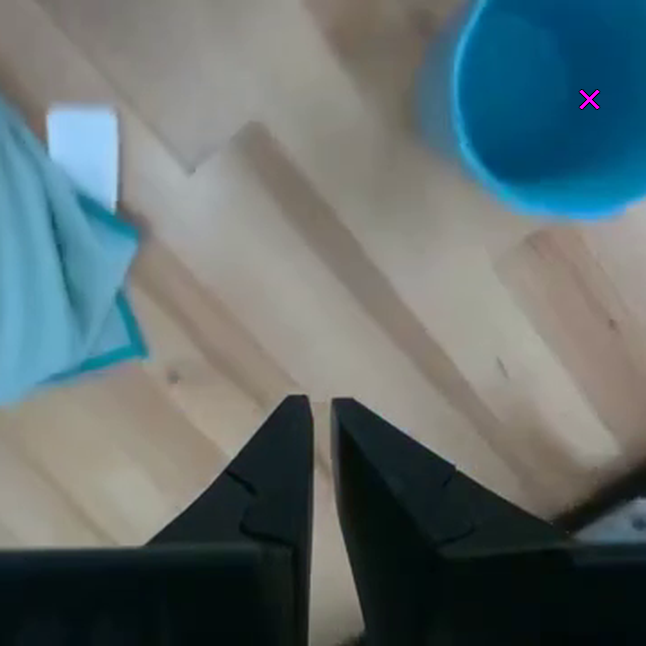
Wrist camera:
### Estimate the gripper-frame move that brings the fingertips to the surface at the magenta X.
12.3cm to the right, then 5.7cm up, then 17.3cm forward.

